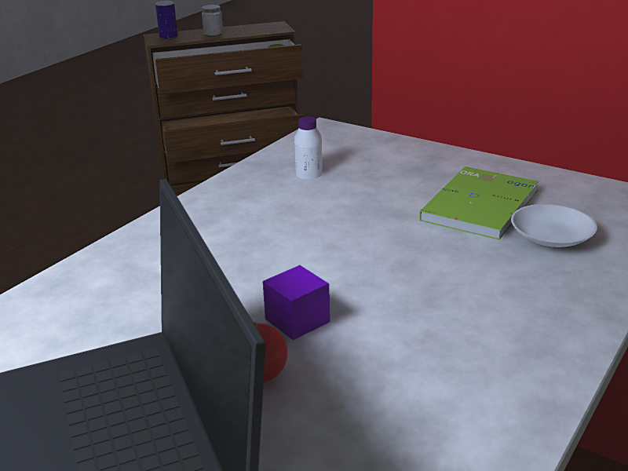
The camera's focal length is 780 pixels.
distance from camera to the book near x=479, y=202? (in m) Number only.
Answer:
1.20
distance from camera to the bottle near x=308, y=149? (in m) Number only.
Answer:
1.31
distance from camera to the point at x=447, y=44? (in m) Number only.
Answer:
1.63
